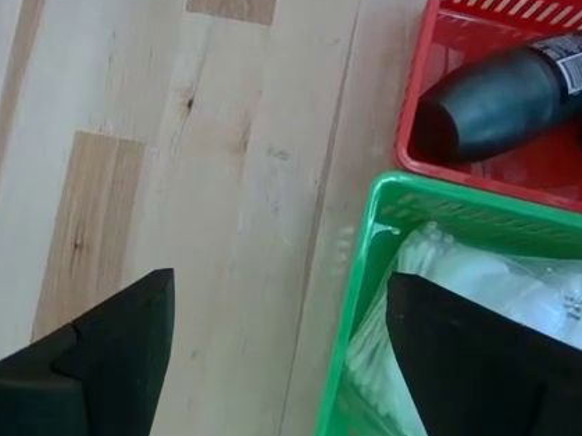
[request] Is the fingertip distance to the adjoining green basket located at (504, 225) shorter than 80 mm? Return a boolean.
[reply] False
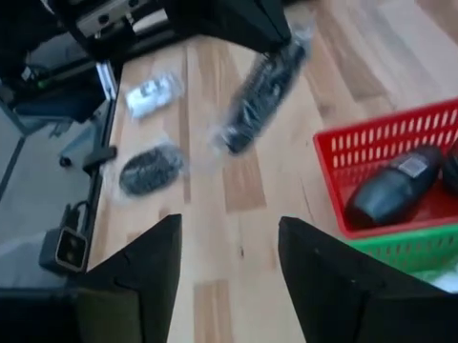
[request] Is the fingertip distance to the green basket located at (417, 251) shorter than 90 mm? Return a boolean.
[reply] False
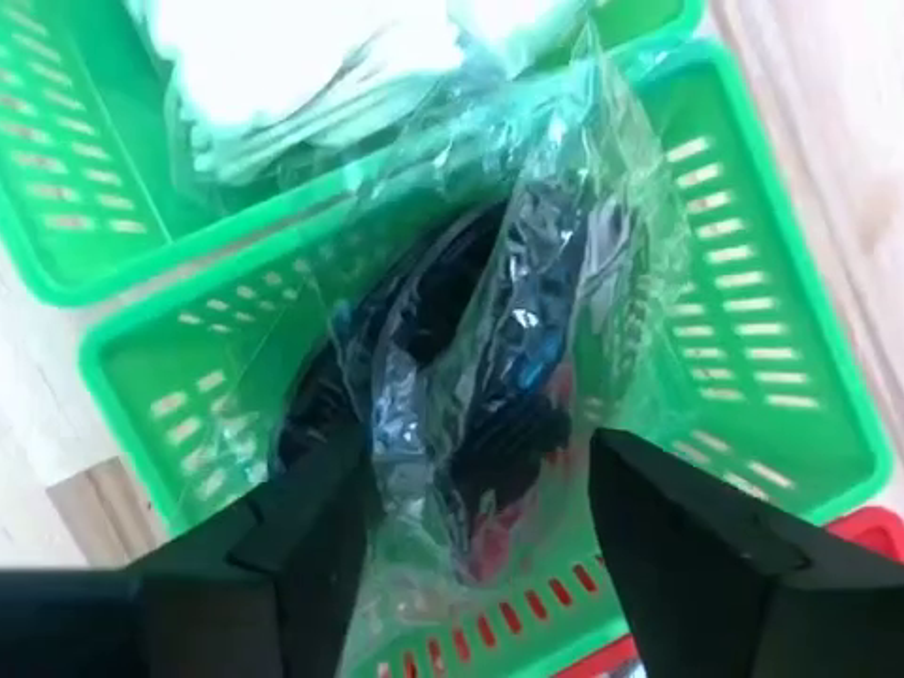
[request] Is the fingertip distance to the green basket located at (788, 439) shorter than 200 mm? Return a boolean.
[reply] True
